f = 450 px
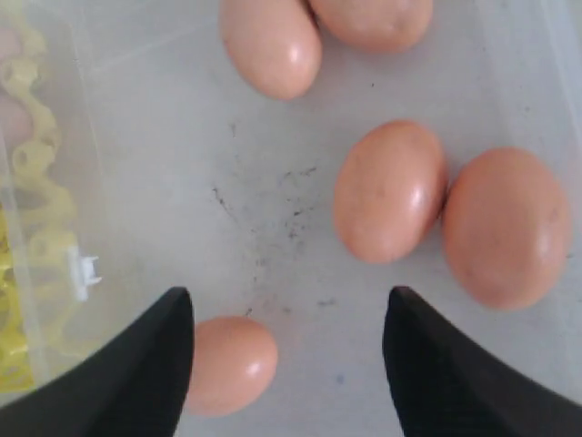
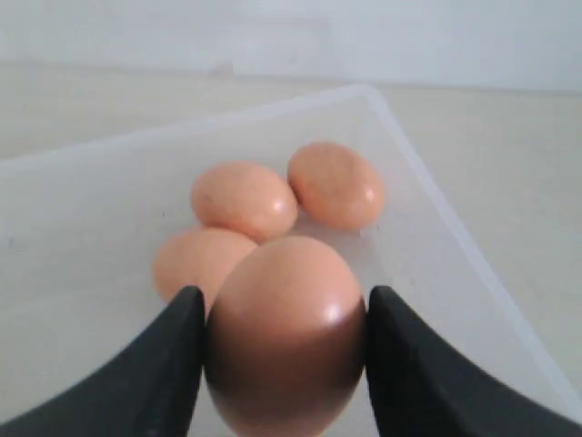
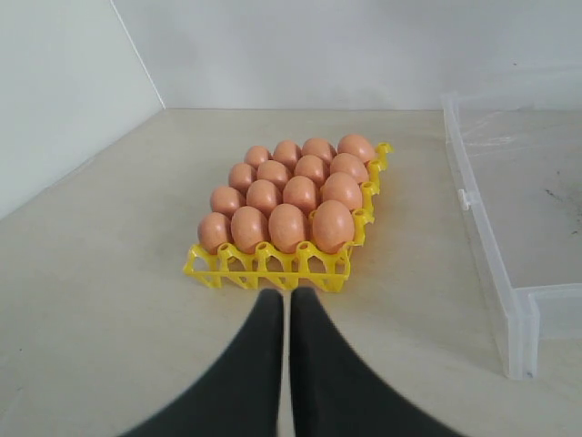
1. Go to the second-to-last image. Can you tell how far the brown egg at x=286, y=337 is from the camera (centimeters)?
10.1 centimetres
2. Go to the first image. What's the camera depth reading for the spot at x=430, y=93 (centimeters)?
20.5 centimetres
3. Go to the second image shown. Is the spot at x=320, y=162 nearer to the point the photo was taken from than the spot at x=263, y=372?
no
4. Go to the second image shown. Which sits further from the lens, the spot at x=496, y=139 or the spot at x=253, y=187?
the spot at x=496, y=139
